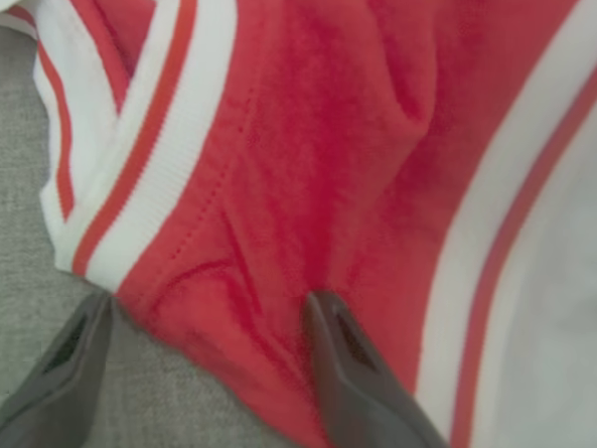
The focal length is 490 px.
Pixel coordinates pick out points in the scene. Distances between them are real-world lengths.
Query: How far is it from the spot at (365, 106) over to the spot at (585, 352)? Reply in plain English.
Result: Roughly 6.9cm.
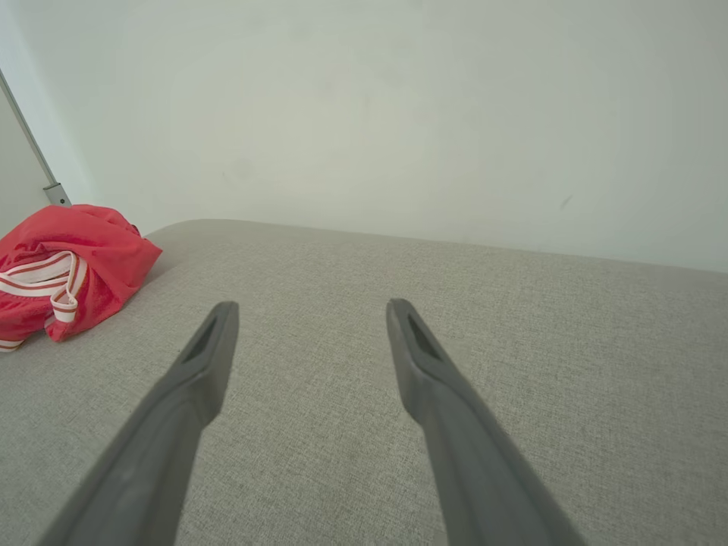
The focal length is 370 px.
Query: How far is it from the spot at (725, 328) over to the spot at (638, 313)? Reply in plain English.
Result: Roughly 5.1cm.
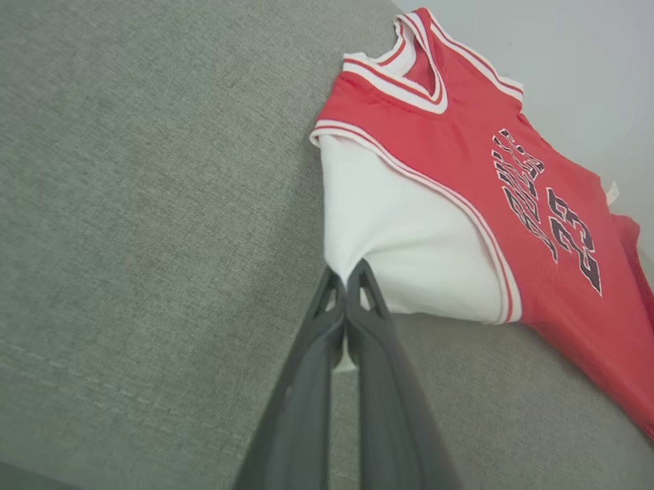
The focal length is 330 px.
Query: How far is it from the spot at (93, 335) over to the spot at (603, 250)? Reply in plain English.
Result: Roughly 44.5cm.
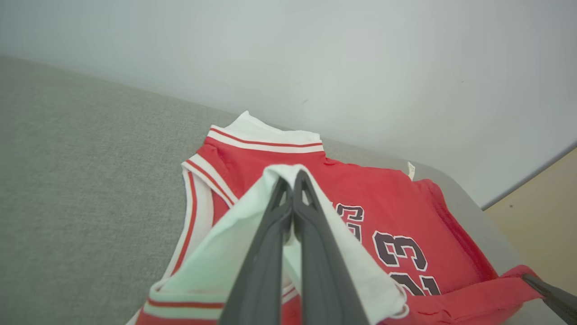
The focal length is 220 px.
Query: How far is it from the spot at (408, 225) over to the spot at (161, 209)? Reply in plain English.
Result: Roughly 33.7cm.
